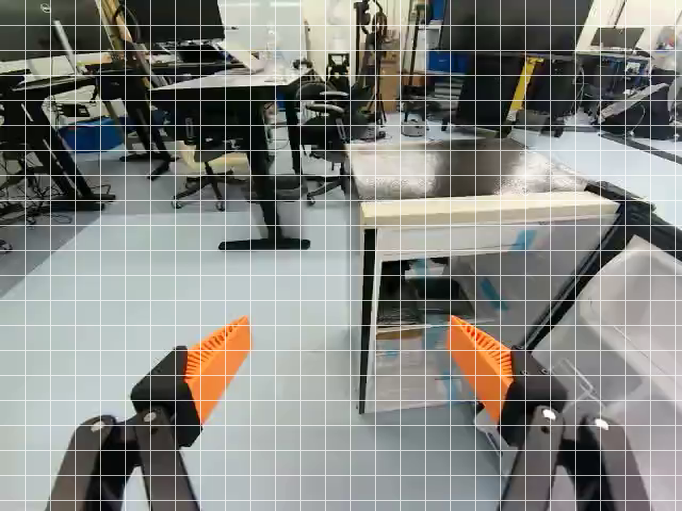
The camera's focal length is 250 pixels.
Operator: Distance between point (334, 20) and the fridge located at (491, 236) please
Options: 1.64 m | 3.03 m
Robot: 3.03 m
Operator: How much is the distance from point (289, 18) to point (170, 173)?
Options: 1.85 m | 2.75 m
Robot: 2.75 m
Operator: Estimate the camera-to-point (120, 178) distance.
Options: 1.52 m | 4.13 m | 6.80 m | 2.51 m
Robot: 2.51 m
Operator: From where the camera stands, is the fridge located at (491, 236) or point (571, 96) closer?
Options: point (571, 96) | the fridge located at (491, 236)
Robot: the fridge located at (491, 236)
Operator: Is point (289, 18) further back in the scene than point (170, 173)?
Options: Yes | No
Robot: Yes
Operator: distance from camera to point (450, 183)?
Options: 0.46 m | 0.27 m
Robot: 0.46 m
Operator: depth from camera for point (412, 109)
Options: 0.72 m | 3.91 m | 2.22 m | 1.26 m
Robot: 3.91 m
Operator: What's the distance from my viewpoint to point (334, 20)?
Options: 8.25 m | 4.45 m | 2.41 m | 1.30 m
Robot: 2.41 m
